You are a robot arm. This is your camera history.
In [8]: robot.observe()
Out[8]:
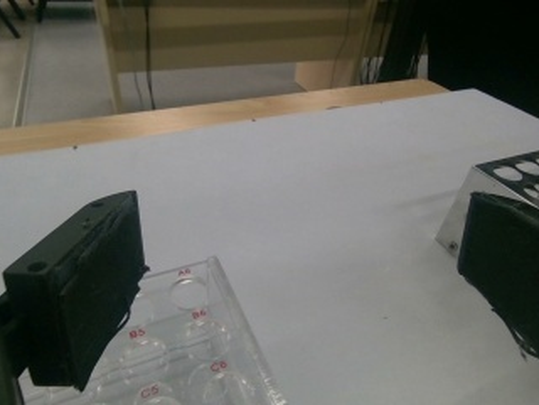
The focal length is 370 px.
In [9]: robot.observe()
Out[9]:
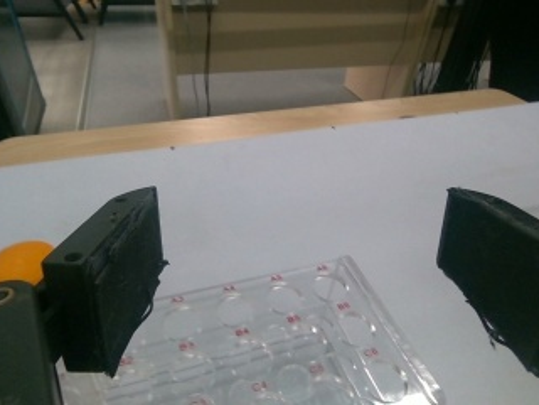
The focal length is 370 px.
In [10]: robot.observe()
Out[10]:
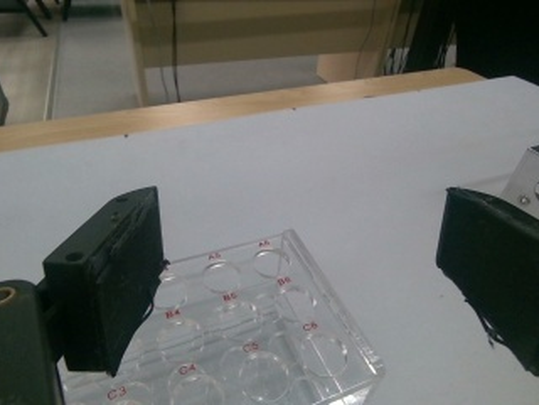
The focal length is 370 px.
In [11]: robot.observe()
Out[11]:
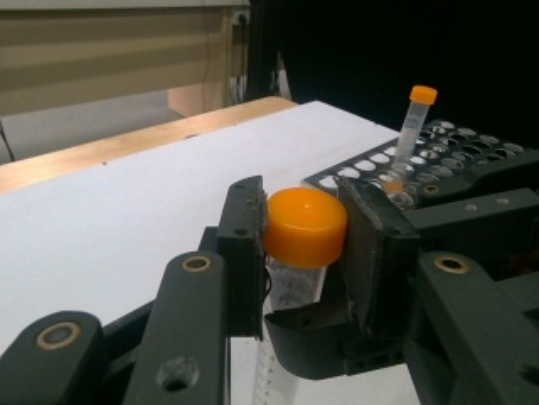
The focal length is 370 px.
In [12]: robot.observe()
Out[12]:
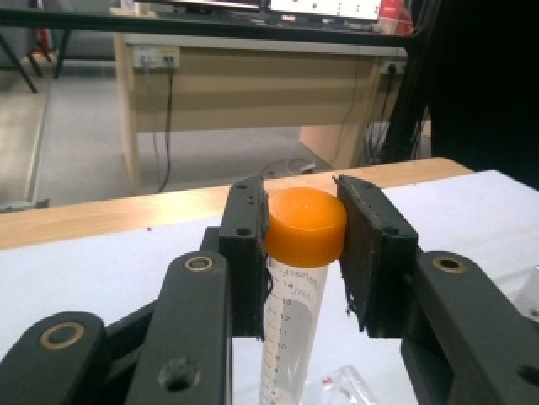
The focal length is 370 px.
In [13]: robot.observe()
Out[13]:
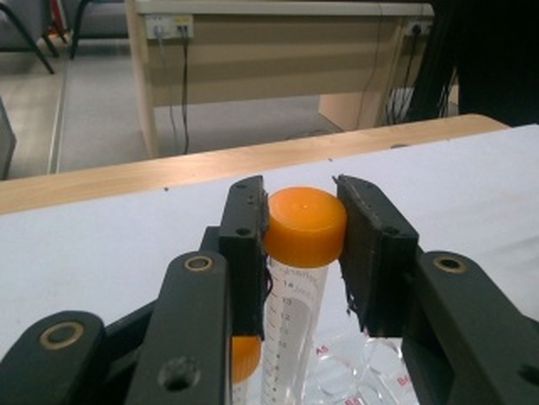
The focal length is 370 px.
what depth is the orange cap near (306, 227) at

Around 86 millimetres.

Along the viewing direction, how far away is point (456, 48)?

Depth: 1412 millimetres.

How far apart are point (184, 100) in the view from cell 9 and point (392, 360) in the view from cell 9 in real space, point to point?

approx 1685 millimetres

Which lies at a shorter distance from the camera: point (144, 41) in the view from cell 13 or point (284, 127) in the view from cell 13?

Point (144, 41) in the view from cell 13 is closest.

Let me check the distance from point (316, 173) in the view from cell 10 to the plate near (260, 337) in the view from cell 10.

229 millimetres or so.

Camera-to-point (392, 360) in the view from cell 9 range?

Looks like 151 millimetres.

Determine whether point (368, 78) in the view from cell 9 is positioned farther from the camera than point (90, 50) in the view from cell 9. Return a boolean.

false

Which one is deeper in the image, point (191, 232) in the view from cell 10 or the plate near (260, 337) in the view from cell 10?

Point (191, 232) in the view from cell 10 sits farther back.

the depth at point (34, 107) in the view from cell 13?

Point (34, 107) in the view from cell 13 sits about 2323 millimetres away.

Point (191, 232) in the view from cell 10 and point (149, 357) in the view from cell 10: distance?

I'd say 151 millimetres.

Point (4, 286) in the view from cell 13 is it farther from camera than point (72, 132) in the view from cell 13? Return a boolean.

false

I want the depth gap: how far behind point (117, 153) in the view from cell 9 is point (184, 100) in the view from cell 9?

Looks like 1299 millimetres.

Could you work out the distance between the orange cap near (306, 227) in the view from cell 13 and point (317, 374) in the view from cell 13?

About 168 millimetres, straight-line.

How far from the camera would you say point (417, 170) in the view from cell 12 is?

Close to 666 millimetres.

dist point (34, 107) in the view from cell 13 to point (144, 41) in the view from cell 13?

They're about 1426 millimetres apart.

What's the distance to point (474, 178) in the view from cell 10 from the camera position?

Around 362 millimetres.

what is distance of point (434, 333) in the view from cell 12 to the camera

It's roughly 69 millimetres from the lens.

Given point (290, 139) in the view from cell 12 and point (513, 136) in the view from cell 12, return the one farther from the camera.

It would be point (290, 139) in the view from cell 12.

